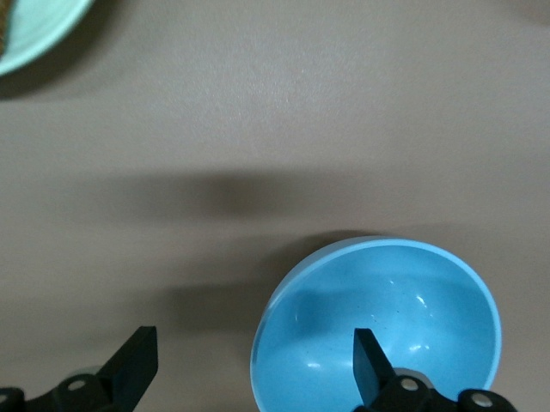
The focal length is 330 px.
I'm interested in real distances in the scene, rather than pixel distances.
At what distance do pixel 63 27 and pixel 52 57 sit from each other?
33mm

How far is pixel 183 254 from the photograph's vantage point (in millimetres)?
205

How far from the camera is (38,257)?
19.7cm

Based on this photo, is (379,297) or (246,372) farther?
(246,372)

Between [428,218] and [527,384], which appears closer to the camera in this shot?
[428,218]

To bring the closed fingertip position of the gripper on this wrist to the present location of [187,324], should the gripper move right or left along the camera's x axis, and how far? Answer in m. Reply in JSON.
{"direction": "left", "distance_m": 0.048}

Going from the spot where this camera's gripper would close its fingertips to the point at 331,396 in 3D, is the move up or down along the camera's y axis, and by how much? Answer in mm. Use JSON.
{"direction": "down", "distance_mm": 57}

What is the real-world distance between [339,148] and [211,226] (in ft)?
0.29

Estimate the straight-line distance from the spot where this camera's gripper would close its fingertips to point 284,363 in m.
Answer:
0.05

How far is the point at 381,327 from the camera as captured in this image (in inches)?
8.36

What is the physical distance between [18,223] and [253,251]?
0.452 feet

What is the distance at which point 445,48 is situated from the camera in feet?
0.63

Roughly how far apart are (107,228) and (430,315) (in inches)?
7.91

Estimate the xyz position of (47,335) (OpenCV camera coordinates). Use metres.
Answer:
(-0.145, 0.079, 0.209)

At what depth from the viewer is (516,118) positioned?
0.20 m

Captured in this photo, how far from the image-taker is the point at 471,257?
223 millimetres

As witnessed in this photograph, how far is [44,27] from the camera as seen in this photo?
16.1cm

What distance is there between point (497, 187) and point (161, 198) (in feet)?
0.69

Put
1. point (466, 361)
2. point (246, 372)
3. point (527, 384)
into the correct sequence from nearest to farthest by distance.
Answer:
point (466, 361) < point (246, 372) < point (527, 384)

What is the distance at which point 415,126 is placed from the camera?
7.88 inches

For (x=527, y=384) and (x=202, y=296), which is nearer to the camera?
(x=202, y=296)

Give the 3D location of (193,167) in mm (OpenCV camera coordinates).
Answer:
(-49, -24, 194)

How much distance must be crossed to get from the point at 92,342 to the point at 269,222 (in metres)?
0.14

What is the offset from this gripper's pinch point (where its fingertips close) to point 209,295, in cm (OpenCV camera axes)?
(-3.3, -0.7, 4.8)

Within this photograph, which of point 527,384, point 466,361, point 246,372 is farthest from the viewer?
point 527,384

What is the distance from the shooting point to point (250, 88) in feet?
0.61

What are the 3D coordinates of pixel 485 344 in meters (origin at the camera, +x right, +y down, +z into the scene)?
(0.113, 0.073, 0.179)
